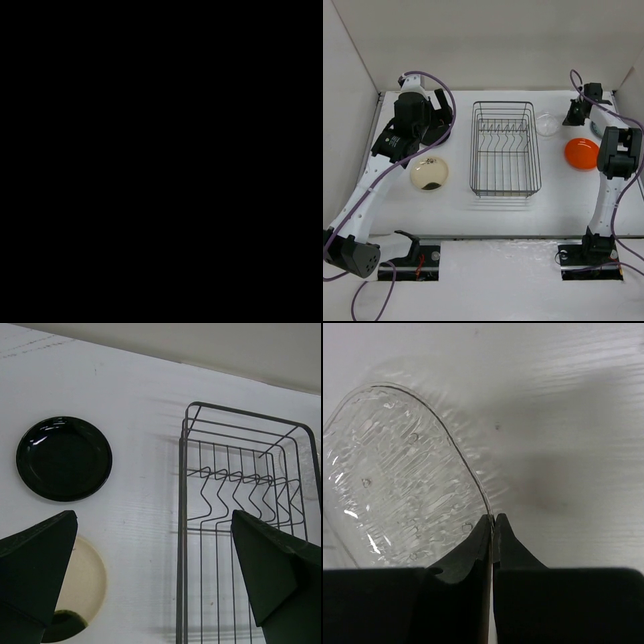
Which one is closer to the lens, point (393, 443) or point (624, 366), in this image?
point (624, 366)

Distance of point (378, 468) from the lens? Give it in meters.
0.197 m

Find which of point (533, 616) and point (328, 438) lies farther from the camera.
point (328, 438)

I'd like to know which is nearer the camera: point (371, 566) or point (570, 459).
point (570, 459)

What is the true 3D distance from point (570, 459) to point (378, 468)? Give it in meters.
0.135 m

